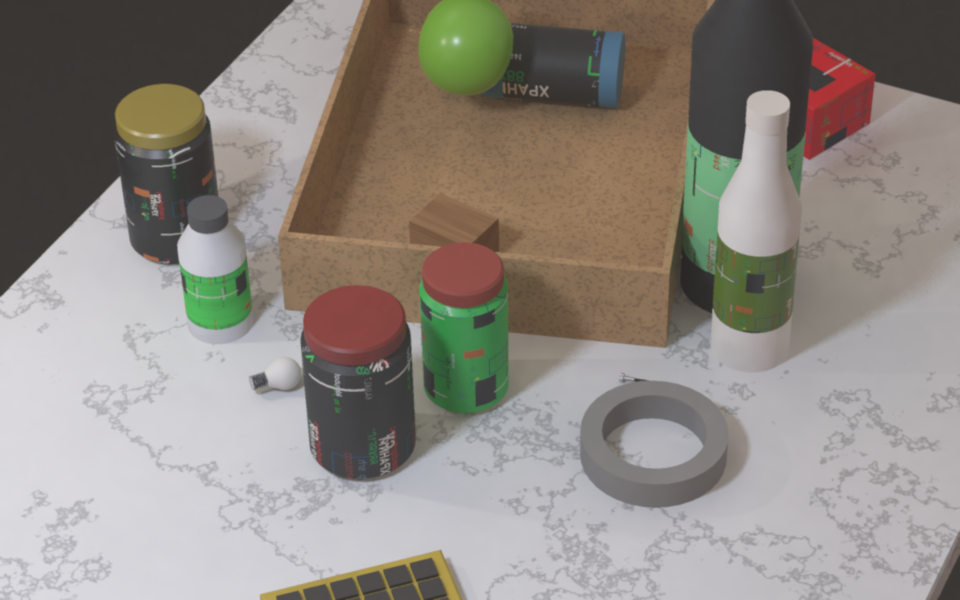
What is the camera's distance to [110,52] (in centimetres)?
342.7

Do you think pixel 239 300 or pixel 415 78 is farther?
pixel 415 78

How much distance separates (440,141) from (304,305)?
0.237 meters

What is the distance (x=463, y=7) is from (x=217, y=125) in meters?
0.250

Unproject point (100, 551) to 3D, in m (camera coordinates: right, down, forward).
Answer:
(-0.268, 0.177, 1.696)

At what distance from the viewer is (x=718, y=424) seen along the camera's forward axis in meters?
1.747

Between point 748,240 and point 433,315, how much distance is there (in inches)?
9.20

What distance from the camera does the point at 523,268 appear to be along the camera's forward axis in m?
1.817

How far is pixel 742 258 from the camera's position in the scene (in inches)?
69.01

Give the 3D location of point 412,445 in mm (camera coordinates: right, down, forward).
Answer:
(-49, 106, 1751)

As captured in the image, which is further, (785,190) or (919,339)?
(919,339)

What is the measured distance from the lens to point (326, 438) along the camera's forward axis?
1.721 meters

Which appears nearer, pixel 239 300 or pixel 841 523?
pixel 841 523

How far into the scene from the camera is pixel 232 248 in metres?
1.809

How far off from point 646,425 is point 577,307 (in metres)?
0.112

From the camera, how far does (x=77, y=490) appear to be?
5.714 ft

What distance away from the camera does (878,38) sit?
3.420m
